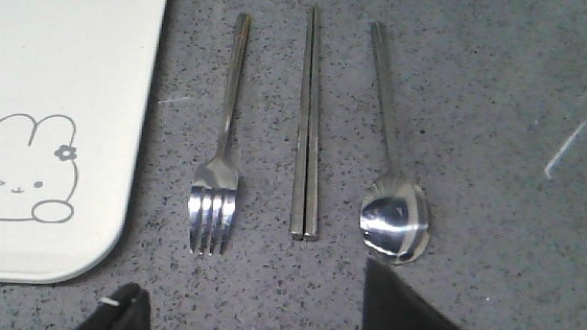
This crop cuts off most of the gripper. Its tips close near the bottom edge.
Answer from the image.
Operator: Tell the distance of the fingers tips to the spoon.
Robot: Something like 17.3 cm.
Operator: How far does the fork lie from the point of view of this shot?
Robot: Around 27.1 cm.
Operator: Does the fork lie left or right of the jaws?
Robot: I'm going with left.
